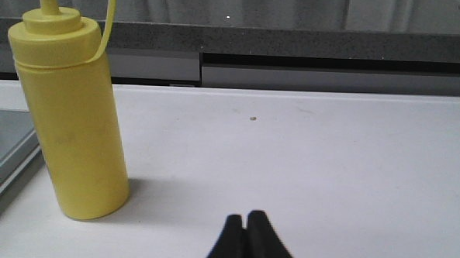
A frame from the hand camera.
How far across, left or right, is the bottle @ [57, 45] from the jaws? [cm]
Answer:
My estimate is 12.8 cm left.
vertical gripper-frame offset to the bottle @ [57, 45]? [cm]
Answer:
Move 3.9 cm up.
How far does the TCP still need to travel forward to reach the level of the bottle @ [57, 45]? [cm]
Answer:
About 16.1 cm.
